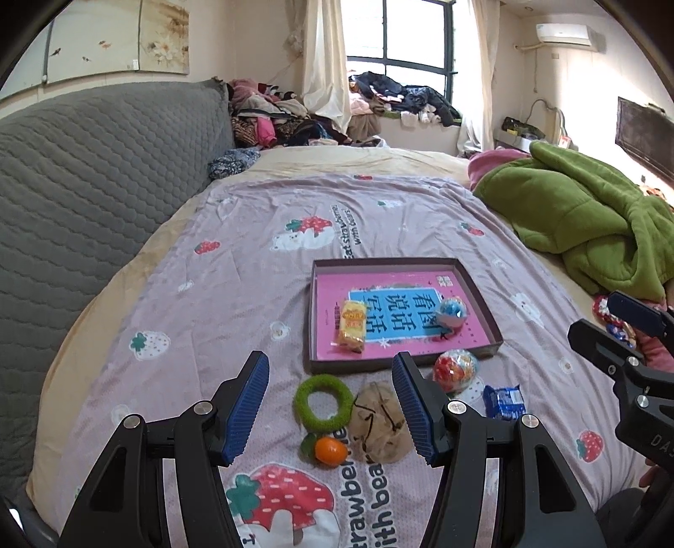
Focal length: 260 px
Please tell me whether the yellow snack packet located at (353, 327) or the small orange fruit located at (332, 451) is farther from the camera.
The yellow snack packet.
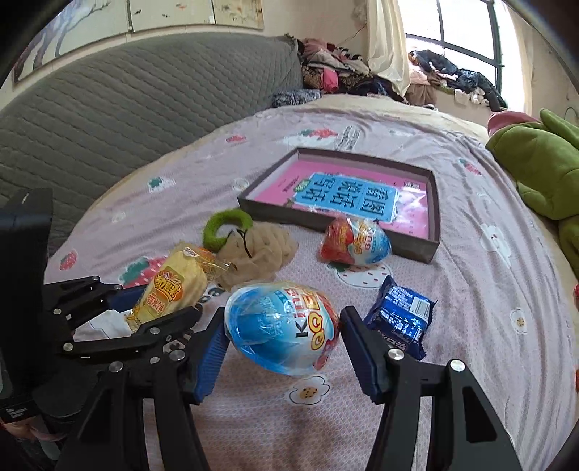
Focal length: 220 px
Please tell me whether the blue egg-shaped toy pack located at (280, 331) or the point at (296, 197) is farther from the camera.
The point at (296, 197).
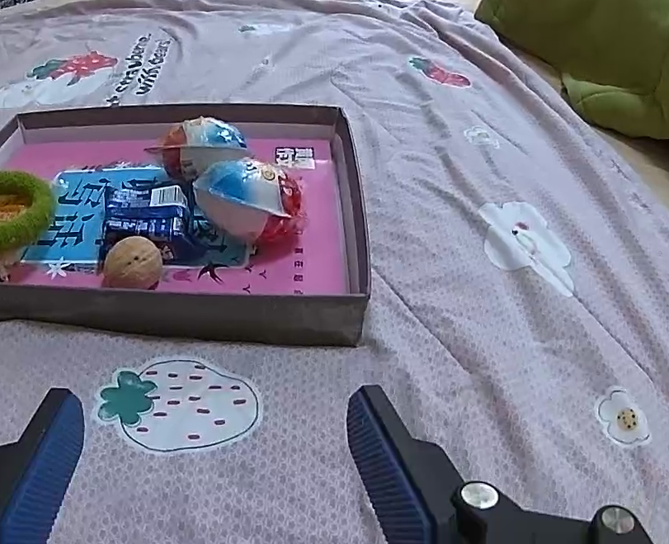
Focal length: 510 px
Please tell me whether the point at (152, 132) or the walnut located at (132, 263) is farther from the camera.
The point at (152, 132).
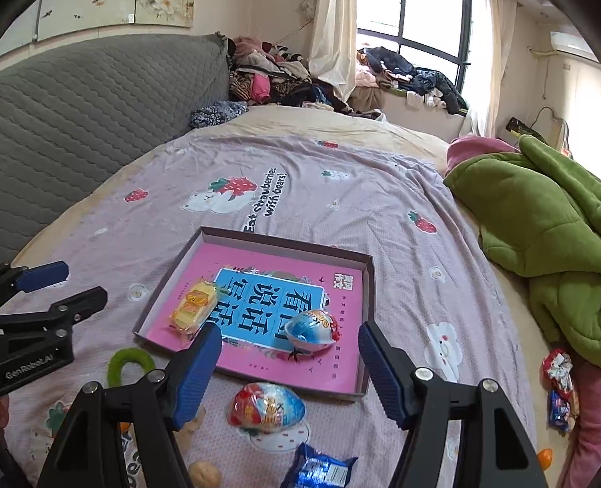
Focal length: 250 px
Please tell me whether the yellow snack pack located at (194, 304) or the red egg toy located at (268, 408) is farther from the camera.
The yellow snack pack.
